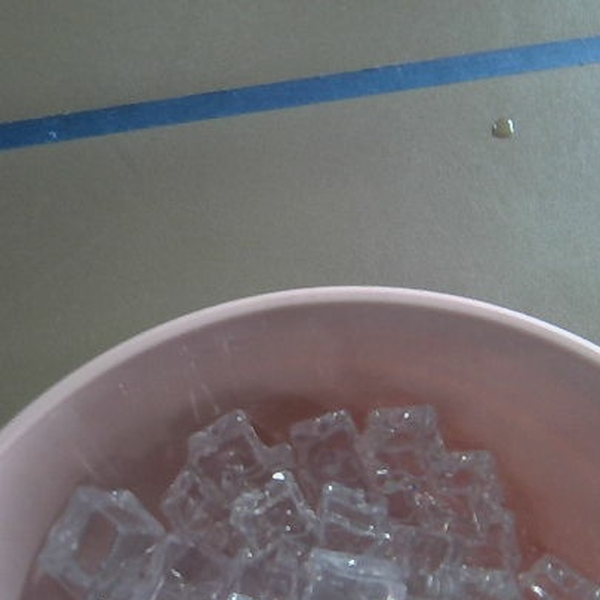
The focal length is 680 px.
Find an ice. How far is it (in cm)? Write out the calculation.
Pixel: (102, 529)
Edges: (50, 575), (135, 497)
Size in pixels = √((135 - 50)² + (575 - 497)²) = 115 px
True size ≈ 3.1 cm
Distance = focal length · true size / size in pixels = 680 · 3.1 / 115 = 18.3 cm
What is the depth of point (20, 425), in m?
0.137
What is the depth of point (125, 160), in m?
0.249
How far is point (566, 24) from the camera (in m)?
0.257
